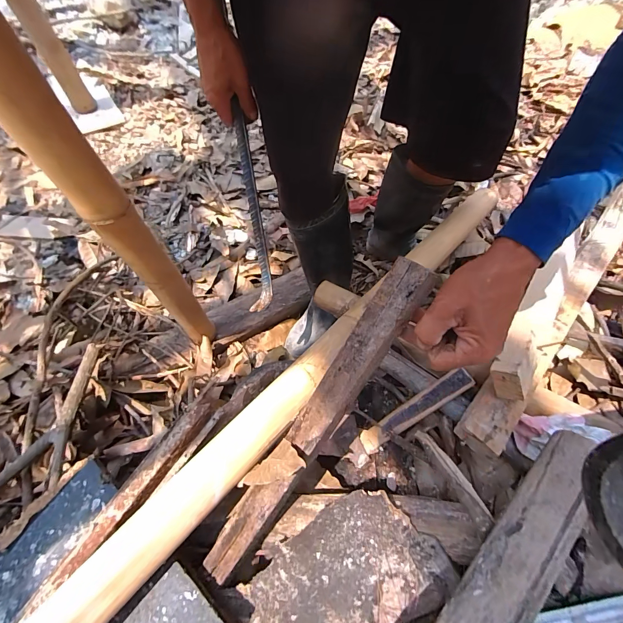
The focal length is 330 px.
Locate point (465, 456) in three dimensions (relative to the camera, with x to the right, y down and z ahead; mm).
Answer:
(262, 246, 567)

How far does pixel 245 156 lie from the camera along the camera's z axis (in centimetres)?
53.3

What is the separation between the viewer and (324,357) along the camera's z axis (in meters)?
0.507

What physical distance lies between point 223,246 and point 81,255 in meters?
0.364

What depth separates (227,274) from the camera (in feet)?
3.121

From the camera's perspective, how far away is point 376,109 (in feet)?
4.440

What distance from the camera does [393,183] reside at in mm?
768

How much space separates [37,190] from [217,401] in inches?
38.57

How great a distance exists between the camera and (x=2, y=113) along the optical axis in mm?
303

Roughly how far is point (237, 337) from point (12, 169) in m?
1.020

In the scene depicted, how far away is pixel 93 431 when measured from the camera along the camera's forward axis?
2.110 ft

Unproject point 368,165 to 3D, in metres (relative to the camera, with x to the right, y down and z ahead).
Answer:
(0.213, -0.543, 1.235)

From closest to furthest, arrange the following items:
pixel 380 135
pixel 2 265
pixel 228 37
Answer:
pixel 228 37, pixel 2 265, pixel 380 135

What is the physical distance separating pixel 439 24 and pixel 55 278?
1.044m

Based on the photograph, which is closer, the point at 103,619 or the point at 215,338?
the point at 103,619

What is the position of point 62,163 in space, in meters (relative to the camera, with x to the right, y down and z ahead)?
(-0.262, -0.156, 0.350)

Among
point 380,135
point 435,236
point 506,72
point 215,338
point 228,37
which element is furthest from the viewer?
point 380,135

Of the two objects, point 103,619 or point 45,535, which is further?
point 45,535

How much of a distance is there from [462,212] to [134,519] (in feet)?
2.593

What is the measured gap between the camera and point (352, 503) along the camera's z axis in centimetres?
42.7

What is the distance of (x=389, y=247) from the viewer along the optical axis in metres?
0.929

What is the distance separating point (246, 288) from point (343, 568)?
2.289ft

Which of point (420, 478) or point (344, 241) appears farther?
point (344, 241)
